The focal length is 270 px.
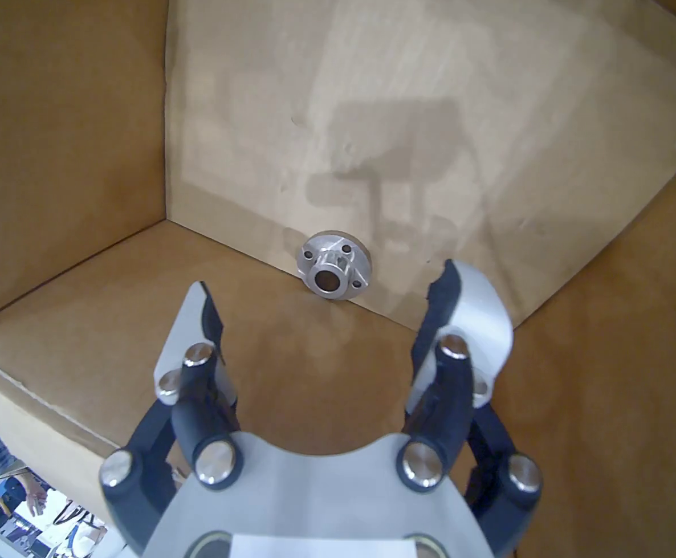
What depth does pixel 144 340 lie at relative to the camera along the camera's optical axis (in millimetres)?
152

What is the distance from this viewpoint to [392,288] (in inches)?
8.11

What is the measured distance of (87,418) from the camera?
116mm

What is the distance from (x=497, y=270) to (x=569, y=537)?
14.0 cm

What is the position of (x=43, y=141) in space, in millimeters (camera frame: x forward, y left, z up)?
(108, 135, 63)

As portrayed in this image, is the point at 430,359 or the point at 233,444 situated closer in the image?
the point at 233,444

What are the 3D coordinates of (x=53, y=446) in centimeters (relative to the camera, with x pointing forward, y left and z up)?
(11.4, 13.6, -8.0)

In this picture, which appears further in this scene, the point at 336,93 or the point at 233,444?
the point at 336,93

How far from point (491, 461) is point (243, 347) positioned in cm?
14.3

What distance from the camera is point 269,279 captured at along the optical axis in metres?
0.215

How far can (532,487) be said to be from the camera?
0.066 metres

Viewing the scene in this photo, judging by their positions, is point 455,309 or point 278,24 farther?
point 278,24

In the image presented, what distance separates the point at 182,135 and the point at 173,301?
11.4cm

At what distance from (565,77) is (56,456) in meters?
0.308

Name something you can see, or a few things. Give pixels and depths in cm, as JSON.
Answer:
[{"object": "box", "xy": [374, 98], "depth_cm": 14.3}, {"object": "metal flange", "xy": [332, 266], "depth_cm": 19.1}]

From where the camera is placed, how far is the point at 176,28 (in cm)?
14.1

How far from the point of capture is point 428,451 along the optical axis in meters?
0.058

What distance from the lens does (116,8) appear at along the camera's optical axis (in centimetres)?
11.1
